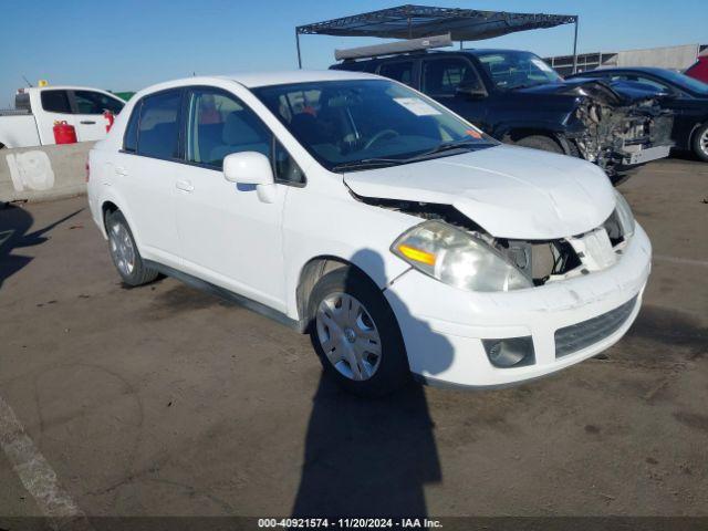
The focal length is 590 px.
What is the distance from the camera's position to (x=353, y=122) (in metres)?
3.66

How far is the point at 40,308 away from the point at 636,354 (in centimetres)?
455

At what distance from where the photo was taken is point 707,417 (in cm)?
279

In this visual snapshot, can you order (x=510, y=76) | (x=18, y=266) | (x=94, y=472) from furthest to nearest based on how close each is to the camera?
(x=510, y=76), (x=18, y=266), (x=94, y=472)

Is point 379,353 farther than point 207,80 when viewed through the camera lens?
No

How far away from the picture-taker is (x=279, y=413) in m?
3.08

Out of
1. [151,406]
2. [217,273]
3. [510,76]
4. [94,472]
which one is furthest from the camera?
[510,76]

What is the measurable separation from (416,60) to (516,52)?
1357mm

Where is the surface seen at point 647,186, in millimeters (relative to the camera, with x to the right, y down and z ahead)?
(4079, -1099, 8133)

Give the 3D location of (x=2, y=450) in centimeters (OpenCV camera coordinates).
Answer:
(-175, 92, 292)

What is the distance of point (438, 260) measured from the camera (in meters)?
2.60

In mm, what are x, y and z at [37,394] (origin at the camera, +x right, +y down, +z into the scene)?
(-1871, 761, 3457)

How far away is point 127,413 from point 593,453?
93.4 inches

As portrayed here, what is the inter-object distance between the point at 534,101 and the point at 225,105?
170 inches

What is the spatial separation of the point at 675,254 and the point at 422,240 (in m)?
3.59

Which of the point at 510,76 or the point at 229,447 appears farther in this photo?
the point at 510,76

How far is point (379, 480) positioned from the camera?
99.1 inches

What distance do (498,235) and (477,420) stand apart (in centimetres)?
94

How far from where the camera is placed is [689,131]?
372 inches

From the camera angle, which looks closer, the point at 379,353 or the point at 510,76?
the point at 379,353

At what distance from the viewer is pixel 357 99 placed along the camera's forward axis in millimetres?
3877

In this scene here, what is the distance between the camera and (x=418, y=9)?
43.1 feet

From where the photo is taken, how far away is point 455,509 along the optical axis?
7.64ft
